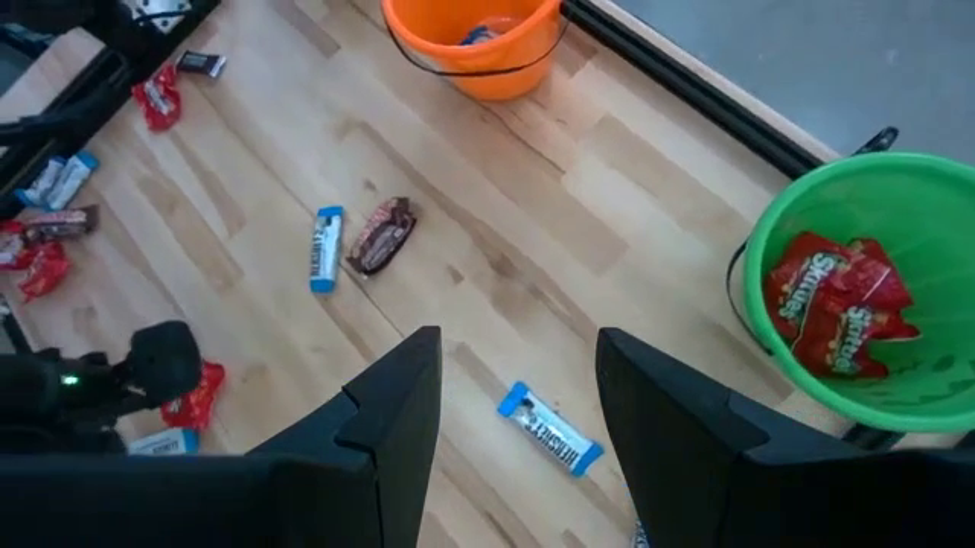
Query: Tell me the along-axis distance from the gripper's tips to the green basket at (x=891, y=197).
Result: 23.2 centimeters more.
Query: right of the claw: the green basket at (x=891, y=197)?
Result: yes
